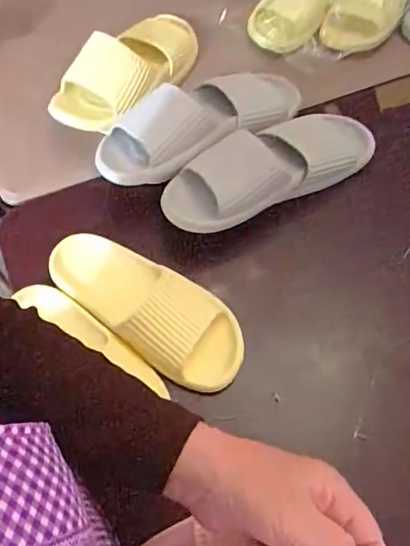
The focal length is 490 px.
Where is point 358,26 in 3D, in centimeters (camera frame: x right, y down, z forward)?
(24.3, -39.1, 76.3)

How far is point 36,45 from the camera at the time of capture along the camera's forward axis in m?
1.003

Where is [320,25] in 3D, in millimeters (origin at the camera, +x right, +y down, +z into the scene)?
(186, -400, 776)

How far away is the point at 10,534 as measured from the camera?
0.190m

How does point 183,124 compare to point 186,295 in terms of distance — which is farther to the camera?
point 183,124

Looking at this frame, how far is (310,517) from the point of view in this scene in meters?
0.270

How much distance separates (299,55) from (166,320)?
486mm

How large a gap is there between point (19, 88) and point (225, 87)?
539 millimetres

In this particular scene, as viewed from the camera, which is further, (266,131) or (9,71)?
(9,71)

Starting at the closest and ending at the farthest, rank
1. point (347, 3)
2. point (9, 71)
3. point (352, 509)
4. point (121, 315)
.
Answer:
point (352, 509)
point (121, 315)
point (347, 3)
point (9, 71)

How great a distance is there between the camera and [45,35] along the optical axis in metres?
0.998

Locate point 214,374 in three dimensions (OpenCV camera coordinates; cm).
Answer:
(1.0, 10.8, 52.0)

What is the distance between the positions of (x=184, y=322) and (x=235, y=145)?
0.737ft

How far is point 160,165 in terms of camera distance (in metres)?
0.586

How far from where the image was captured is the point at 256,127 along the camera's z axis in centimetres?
65.3

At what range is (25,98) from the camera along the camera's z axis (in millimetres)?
979

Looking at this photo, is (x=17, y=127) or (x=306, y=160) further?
(x=17, y=127)

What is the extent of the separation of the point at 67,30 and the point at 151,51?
42.1 centimetres

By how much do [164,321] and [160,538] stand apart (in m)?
0.197

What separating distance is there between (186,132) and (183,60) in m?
0.214

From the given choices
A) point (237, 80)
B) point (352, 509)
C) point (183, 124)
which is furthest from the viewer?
point (237, 80)

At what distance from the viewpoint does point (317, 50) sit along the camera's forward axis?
2.353ft

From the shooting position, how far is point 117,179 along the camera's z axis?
595mm
